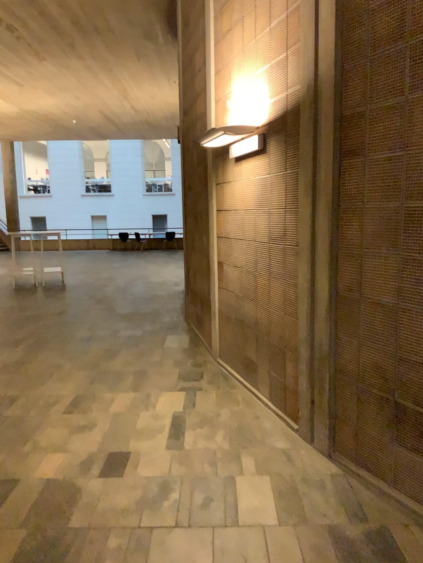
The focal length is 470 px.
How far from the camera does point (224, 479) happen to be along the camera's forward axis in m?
2.75

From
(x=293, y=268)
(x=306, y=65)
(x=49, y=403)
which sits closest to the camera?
(x=306, y=65)

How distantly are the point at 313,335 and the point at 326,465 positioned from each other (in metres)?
0.79

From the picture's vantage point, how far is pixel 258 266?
3.77m

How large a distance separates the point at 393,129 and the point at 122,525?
2384 mm

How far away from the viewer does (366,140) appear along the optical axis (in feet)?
8.15

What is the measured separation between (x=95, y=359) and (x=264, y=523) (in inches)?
119

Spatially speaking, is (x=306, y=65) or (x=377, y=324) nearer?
(x=377, y=324)

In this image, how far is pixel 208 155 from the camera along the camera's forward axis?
4.82m

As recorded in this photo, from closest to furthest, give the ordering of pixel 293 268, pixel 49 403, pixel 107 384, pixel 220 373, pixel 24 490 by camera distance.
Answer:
pixel 24 490 < pixel 293 268 < pixel 49 403 < pixel 107 384 < pixel 220 373

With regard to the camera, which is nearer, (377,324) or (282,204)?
(377,324)

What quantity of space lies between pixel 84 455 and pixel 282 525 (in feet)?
4.47

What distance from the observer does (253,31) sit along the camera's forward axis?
3521 millimetres

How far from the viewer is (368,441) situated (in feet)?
8.68

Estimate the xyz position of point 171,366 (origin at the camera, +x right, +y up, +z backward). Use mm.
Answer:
(-402, -853, -4740)

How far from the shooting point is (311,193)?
9.45 feet

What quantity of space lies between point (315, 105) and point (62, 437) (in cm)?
274

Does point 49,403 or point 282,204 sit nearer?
point 282,204

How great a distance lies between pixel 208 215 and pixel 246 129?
1.53m

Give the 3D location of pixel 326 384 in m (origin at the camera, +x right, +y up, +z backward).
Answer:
(0.71, -0.63, -2.91)

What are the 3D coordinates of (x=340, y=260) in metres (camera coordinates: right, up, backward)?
(0.75, 0.13, -2.75)

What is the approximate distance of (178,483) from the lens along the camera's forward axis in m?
2.71

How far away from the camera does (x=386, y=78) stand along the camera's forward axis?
2337 millimetres
